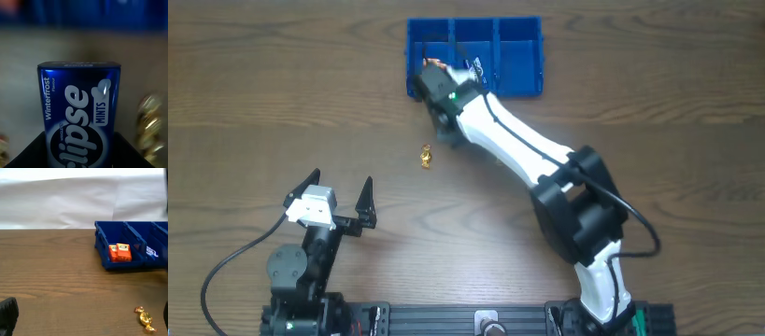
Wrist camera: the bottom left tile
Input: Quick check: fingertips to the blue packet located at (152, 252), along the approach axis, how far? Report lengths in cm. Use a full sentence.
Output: The along-axis distance from the fingertips to the blue packet located at (152, 252) works out to 35.3 cm.
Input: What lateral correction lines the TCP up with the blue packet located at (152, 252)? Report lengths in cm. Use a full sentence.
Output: Centering the tool tip on the blue packet located at (152, 252) calls for a sideways translation of 17.4 cm right.
